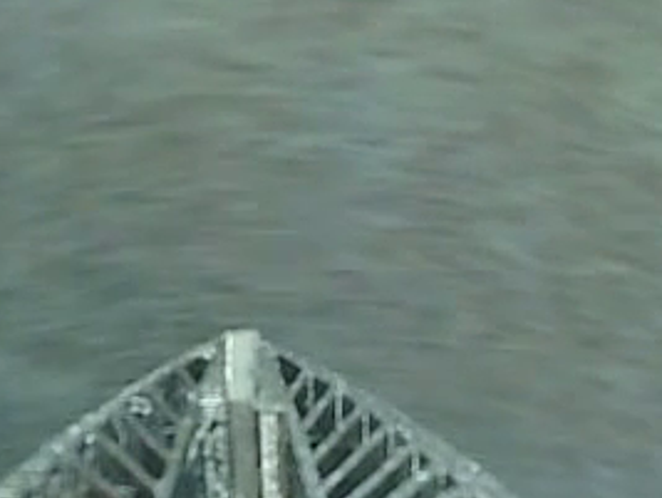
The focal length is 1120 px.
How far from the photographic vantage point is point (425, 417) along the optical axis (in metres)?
0.13

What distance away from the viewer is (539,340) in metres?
0.13

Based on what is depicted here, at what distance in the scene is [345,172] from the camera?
132 mm

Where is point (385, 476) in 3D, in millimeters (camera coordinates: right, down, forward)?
(5, 21, 104)

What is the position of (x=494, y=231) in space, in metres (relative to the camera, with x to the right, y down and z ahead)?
(0.019, -0.002, 0.132)

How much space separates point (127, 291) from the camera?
0.13 metres

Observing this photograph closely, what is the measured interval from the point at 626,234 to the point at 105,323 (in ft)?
0.20

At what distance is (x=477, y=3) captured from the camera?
0.13 m

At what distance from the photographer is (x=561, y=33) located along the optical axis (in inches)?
5.16

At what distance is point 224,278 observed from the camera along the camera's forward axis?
0.437 feet

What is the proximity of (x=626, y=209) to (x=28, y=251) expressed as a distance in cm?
7.0

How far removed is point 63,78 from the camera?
0.13 m

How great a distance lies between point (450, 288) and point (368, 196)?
0.048ft

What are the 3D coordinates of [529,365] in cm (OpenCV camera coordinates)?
(2.3, 1.4, 13.3)

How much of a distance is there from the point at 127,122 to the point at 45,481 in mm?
47

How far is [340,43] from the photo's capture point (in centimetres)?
13.2

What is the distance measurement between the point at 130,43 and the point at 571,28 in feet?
0.17
